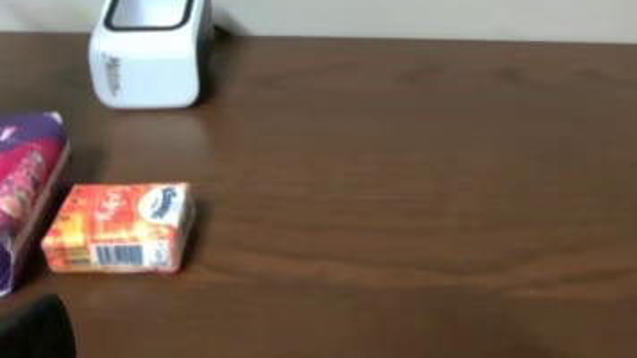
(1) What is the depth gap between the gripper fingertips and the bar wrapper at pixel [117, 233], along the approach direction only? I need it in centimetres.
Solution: 18.6 cm along the approach axis.
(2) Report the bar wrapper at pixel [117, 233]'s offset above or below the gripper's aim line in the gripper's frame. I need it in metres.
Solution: Move the gripper 0.110 m down.
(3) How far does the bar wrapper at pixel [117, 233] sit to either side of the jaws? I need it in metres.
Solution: It's 0.127 m to the left.
